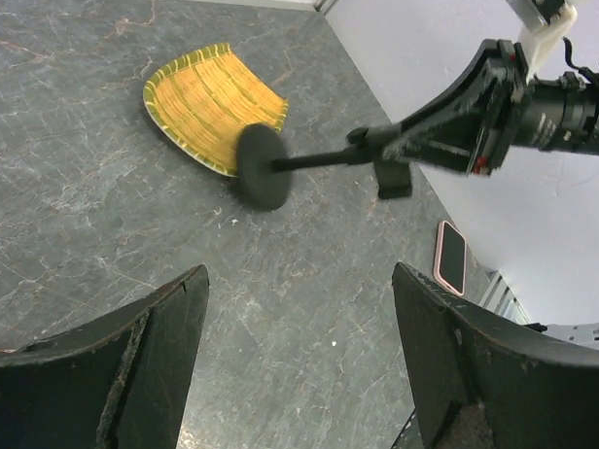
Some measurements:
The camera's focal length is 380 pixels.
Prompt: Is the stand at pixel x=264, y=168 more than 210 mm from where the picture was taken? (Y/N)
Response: Y

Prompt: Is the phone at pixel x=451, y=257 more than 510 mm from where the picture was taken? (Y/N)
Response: Y

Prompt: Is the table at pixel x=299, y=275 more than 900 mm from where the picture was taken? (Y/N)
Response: N

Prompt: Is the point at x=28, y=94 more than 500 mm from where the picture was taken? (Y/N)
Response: N

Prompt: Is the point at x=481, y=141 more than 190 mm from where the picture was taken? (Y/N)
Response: Y

